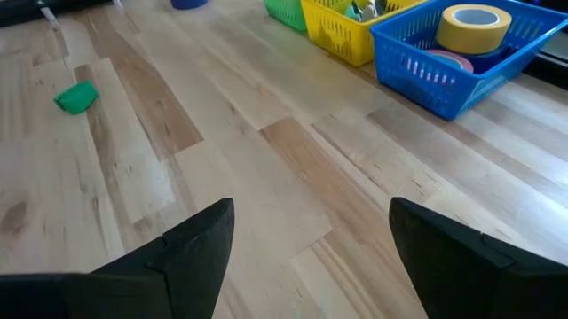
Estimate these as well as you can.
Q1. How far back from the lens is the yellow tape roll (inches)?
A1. 11.3 inches

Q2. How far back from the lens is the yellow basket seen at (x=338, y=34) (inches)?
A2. 12.4 inches

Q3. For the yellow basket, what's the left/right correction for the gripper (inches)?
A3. 1.7 inches right

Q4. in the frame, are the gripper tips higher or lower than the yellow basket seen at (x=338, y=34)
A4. lower

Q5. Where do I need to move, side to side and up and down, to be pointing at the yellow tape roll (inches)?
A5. 6.9 inches right and 3.3 inches up

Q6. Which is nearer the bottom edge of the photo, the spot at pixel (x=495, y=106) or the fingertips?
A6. the fingertips

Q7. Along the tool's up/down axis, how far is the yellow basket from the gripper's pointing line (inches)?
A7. 2.9 inches up

